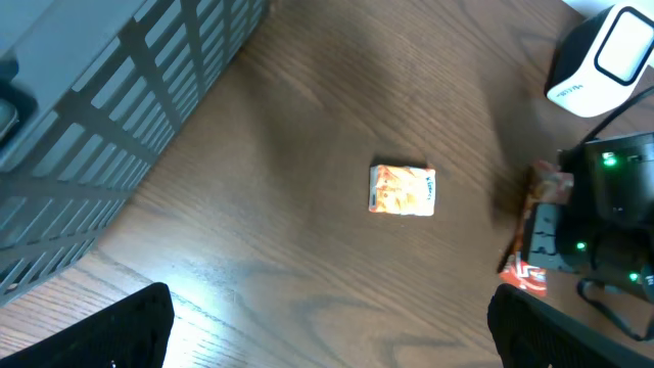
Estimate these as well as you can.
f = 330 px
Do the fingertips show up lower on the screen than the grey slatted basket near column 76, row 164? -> yes
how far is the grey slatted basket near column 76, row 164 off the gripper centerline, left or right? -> 13.3 cm left
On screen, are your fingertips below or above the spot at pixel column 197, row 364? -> above
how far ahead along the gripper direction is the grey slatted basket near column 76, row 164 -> ~8.9 cm
